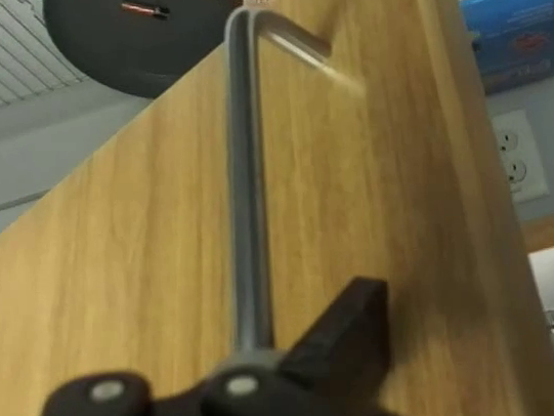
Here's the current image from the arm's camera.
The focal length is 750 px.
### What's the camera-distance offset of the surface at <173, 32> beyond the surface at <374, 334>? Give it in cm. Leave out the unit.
76.3

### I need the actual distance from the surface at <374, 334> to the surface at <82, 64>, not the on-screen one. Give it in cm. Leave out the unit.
83.3

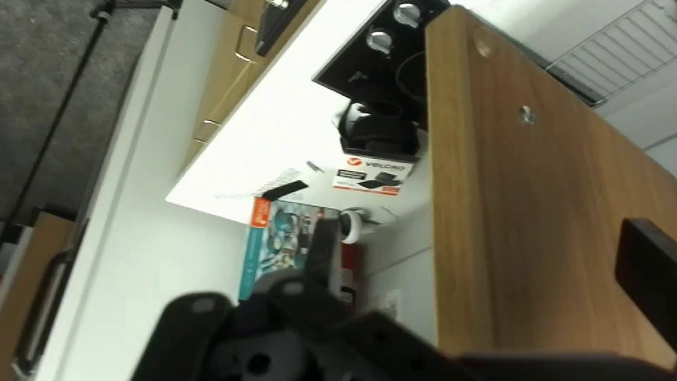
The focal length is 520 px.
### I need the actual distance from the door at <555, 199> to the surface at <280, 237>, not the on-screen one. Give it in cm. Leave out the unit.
125.2

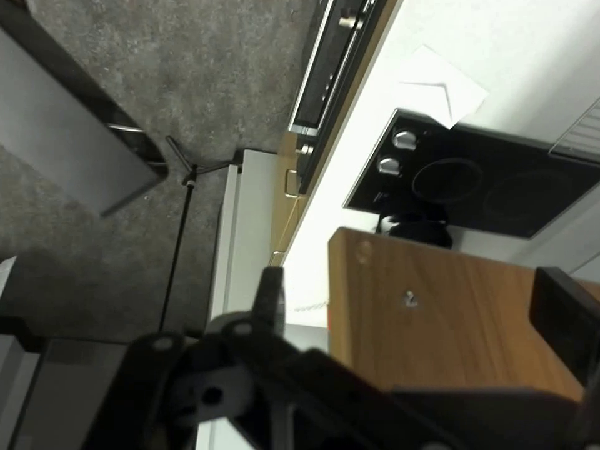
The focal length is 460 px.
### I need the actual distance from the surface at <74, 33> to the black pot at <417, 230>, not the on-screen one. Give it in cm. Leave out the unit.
158.3

